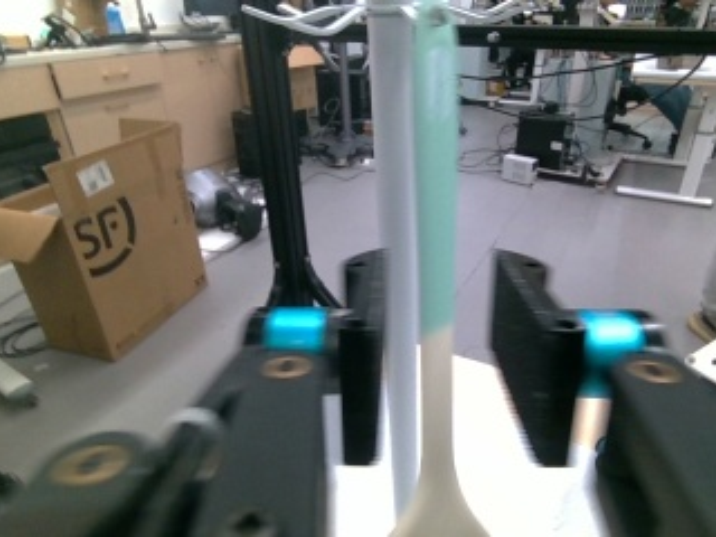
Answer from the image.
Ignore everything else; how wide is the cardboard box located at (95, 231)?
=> 0.62 m
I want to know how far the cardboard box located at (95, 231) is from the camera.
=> 1.45 m
